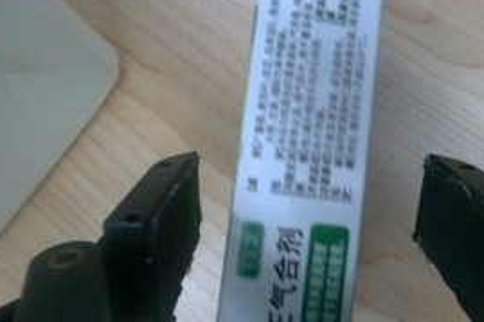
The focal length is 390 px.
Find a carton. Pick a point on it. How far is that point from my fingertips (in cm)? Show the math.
Where the fingertips would meet: pixel (302, 186), depth ≈ 11.2 cm
Carton: pixel (313, 83), depth ≈ 8.2 cm
Ahead = object depth - fingertip depth = 8.2 - 11.2 = -3.0 cm
Right of the fingertips ≈ 0.0 cm
Down from the fingertips ≈ -2.3 cm
Distance = √(ahead² + right² + down²) = √((-3.0)² + 0.0² + (-2.3)²) = 3.8 cm
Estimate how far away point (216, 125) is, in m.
0.177
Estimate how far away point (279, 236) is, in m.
0.080
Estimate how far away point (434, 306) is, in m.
0.169
